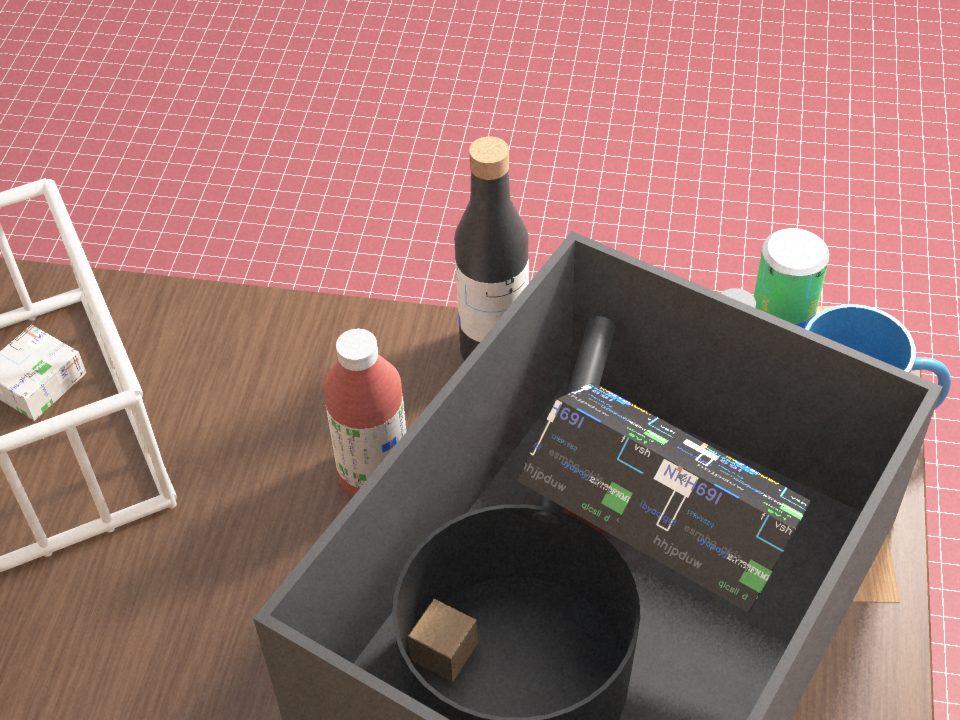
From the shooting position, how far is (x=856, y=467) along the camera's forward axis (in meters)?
1.104

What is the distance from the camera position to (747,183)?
2.299 meters

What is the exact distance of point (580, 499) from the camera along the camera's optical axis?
95.3 cm

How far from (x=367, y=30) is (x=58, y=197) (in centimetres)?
147.3

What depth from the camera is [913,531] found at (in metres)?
1.129

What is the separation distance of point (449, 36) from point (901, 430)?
1680 millimetres

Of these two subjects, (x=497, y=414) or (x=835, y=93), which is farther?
(x=835, y=93)

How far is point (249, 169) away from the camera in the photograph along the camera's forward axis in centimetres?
234.9

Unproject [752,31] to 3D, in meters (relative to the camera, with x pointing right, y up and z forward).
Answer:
(0.485, 0.585, 2.550)

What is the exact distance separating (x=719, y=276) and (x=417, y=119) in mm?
600

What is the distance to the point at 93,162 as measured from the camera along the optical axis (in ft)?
7.773

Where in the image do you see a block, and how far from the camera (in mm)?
(443, 639), 1029 mm

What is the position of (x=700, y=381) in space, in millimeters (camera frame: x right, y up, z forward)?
(175, -17, 1139)

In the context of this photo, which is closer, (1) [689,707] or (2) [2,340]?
(1) [689,707]

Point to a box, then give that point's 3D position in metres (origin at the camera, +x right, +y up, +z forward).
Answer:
(663,492), at (0.120, -0.086, 0.934)

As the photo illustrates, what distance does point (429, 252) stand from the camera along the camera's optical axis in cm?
221.7

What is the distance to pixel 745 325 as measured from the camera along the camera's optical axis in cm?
106.4

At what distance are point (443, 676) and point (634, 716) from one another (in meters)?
0.141

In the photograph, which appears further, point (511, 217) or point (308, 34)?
point (308, 34)
